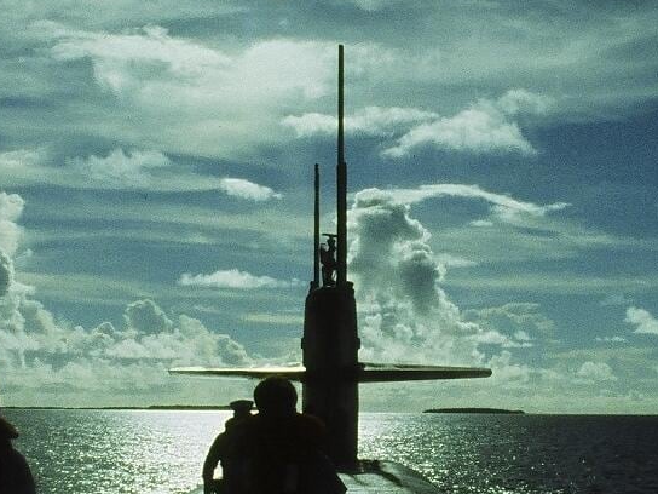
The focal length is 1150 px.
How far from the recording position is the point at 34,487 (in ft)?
19.1

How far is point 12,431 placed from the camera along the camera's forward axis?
5.92 m

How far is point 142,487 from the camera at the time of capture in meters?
63.7

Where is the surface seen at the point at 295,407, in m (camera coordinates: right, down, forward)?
(-0.19, 0.91, 6.42)

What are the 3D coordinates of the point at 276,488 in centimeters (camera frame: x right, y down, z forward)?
(-29, 135, 629)

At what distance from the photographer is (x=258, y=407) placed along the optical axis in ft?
21.5

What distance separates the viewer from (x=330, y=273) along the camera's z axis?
3714 centimetres

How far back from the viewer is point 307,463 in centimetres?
631

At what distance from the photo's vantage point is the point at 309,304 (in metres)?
30.7

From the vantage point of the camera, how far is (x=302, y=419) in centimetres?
643

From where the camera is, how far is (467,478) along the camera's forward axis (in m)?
67.0
